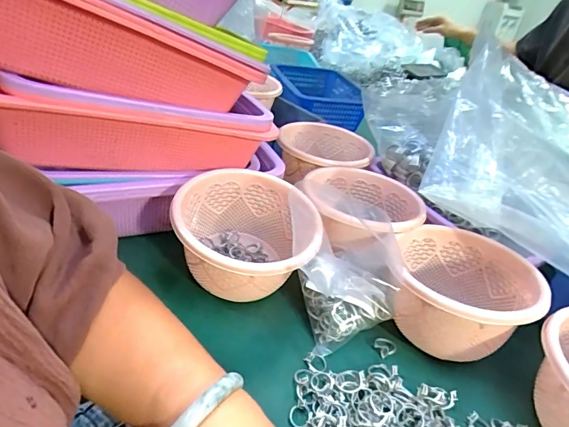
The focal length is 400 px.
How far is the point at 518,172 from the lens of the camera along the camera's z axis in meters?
0.457

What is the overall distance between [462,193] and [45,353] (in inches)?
14.95

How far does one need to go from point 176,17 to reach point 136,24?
0.034 meters

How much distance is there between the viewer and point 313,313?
0.400 meters

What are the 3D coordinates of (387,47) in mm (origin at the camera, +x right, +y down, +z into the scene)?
(346, -554, 1325)

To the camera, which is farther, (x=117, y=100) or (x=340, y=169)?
(x=340, y=169)

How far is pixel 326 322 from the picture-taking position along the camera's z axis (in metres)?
0.395

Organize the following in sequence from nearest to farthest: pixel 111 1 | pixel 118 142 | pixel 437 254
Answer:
pixel 111 1 → pixel 118 142 → pixel 437 254

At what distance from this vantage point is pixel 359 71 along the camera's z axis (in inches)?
44.14

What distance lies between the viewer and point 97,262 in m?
0.257

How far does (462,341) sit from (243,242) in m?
0.255

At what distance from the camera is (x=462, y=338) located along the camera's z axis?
35.5 centimetres

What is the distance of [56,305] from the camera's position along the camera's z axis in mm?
240

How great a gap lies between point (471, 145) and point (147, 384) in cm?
37.8

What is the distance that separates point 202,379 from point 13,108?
27.4cm

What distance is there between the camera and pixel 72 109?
341 millimetres

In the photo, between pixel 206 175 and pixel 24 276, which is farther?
pixel 206 175

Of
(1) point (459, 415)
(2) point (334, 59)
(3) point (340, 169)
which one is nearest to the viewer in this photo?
(1) point (459, 415)

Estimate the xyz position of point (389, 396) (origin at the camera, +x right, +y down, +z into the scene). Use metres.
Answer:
(0.091, 0.157, 0.341)

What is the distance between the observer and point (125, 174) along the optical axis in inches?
16.20

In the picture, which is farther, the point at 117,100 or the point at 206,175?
the point at 206,175

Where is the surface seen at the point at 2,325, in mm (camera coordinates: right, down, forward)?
(-132, 52, 185)

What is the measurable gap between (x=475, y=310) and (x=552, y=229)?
132 millimetres
